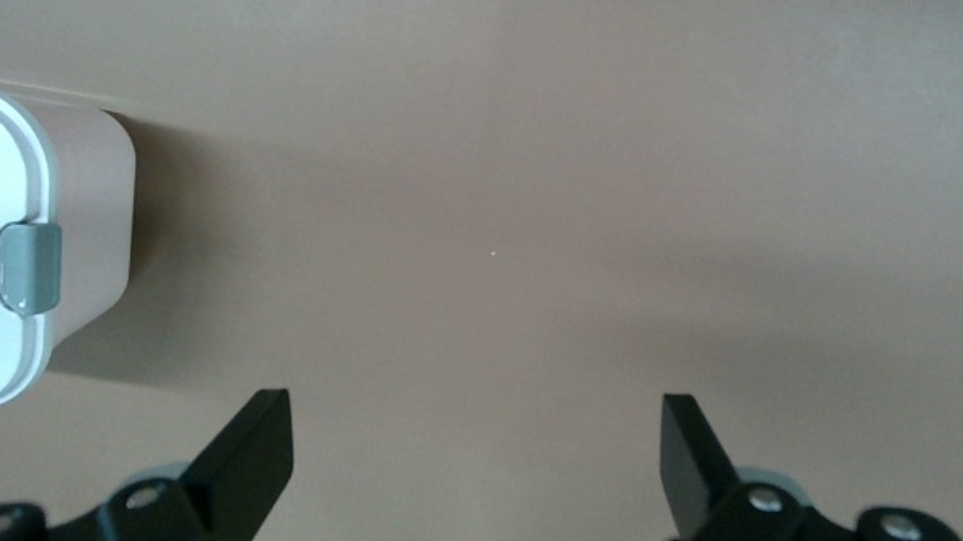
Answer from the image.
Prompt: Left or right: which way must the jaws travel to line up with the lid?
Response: Confirmed: left.

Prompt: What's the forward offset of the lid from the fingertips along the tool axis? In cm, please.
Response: The lid: 25.8 cm.

